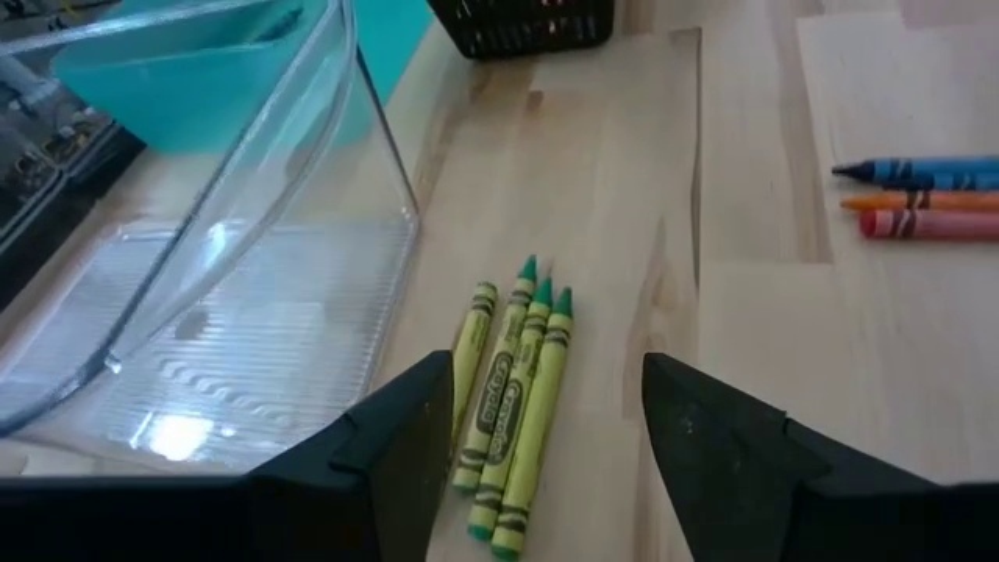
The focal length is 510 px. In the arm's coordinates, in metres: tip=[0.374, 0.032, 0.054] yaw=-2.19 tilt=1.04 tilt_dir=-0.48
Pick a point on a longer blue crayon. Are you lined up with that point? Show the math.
Longer blue crayon: at (879, 170)
Where the gripper would land if lowered straight down: (583, 466)
Gap right in the picture ~ 0.119 m
Gap up in the picture ~ 0.093 m
Picture right, in the arm's axes = (cos(yaw), sin(yaw)) = (cos(-2.19), sin(-2.19)) = (-0.580, -0.814)
Picture up, in the arm's axes = (-sin(yaw), cos(yaw)) = (0.814, -0.580)
Move = gap right * picture right + gap up * picture up = 0.119 * (-0.580, -0.814) + 0.093 * (0.814, -0.580) = (0.007, -0.151) m
Goal = tip + move = (0.374, 0.032) + (0.007, -0.151) = (0.381, -0.119) m
Length of the move = sqrt(0.007**2 + (-0.151)**2) = 0.151 m
Lined up (within 0.02 m)? 0.151 >= 0.02, so no
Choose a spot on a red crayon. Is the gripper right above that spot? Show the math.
Red crayon: at (921, 225)
Where the gripper would land if lowered straight down: (583, 466)
Gap right in the picture ~ 0.122 m
Gap up in the picture ~ 0.067 m
Picture right, in the arm's axes = (cos(yaw), sin(yaw)) = (cos(-2.19), sin(-2.19)) = (-0.580, -0.814)
Picture up, in the arm's axes = (-sin(yaw), cos(yaw)) = (0.814, -0.580)
Move = gap right * picture right + gap up * picture up = 0.122 * (-0.580, -0.814) + 0.067 * (0.814, -0.580) = (-0.016, -0.138) m
Goal = tip + move = (0.374, 0.032) + (-0.016, -0.138) = (0.358, -0.106) m
Length of the move = sqrt((-0.016)**2 + (-0.138)**2) = 0.139 m
Lined up (within 0.02 m)? 0.139 >= 0.02, so no
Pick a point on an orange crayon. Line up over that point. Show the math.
Orange crayon: at (893, 200)
Where the gripper would land if lowered straight down: (583, 466)
Gap right in the picture ~ 0.118 m
Gap up in the picture ~ 0.078 m
Picture right, in the arm's axes = (cos(yaw), sin(yaw)) = (cos(-2.19), sin(-2.19)) = (-0.580, -0.814)
Picture up, in the arm's axes = (-sin(yaw), cos(yaw)) = (0.814, -0.580)
Move = gap right * picture right + gap up * picture up = 0.118 * (-0.580, -0.814) + 0.078 * (0.814, -0.580) = (-0.005, -0.141) m
Goal = tip + move = (0.374, 0.032) + (-0.005, -0.141) = (0.369, -0.109) m
Length of the move = sqrt((-0.005)**2 + (-0.141)**2) = 0.141 m
Lined up to begin with (within 0.02 m)? 0.141 >= 0.02, so no
